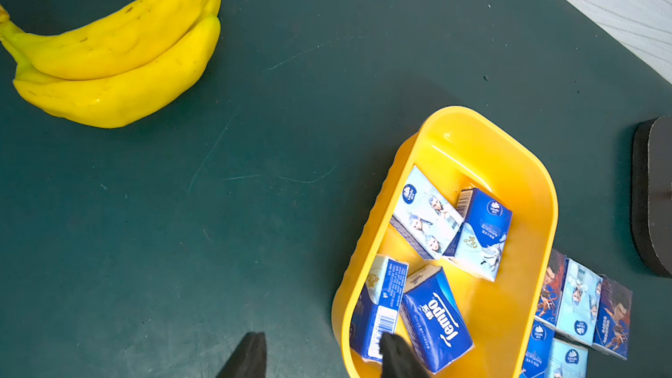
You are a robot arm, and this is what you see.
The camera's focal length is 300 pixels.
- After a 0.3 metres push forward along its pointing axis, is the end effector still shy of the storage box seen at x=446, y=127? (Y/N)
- N.
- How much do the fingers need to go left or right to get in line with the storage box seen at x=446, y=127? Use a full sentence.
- The horizontal offset in the image from the tool tip to the storage box seen at x=446, y=127 is 12.0 centimetres right.
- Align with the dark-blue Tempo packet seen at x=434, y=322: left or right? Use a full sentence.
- Relative to my fingers, the dark-blue Tempo packet seen at x=434, y=322 is on my right.
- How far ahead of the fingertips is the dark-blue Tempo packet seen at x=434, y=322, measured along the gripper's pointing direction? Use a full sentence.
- The remaining forward travel before the fingers are even with the dark-blue Tempo packet seen at x=434, y=322 is 12.8 centimetres.
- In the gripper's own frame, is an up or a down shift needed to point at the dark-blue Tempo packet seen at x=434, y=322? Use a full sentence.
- For pointing at the dark-blue Tempo packet seen at x=434, y=322, the required vertical shift in the gripper frame is down.
